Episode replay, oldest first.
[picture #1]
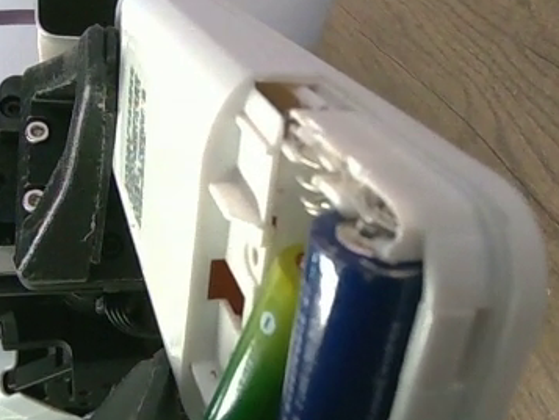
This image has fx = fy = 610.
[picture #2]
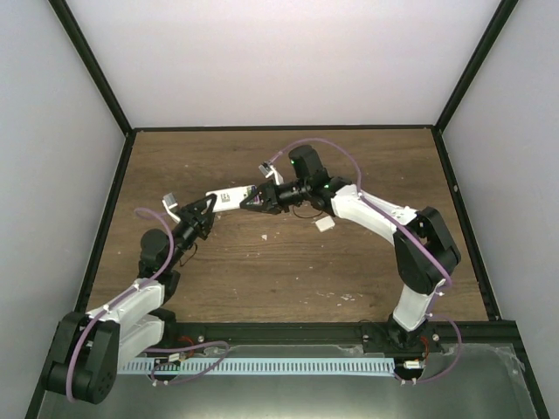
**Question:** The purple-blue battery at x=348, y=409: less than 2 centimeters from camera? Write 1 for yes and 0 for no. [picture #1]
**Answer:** 0

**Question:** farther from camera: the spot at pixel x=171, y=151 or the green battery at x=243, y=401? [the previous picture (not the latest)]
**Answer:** the spot at pixel x=171, y=151

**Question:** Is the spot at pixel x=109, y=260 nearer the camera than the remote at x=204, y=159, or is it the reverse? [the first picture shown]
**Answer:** the remote at x=204, y=159

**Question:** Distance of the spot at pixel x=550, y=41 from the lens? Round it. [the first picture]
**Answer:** 31 centimeters

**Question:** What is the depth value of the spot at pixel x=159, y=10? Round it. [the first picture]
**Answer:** 10 centimeters

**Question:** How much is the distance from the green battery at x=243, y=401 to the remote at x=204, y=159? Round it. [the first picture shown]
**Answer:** 3 centimeters

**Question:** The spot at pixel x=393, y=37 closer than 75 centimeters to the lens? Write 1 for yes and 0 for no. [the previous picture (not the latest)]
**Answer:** 1

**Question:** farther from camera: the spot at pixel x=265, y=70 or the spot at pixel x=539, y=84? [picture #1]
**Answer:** the spot at pixel x=539, y=84

